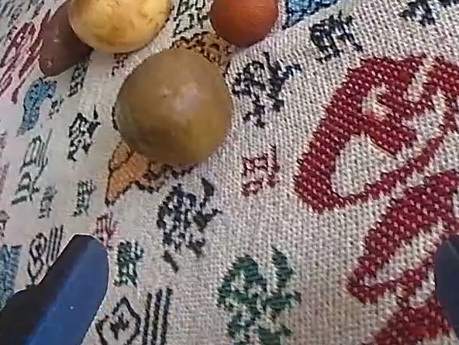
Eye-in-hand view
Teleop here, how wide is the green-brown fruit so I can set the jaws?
4.6 cm.
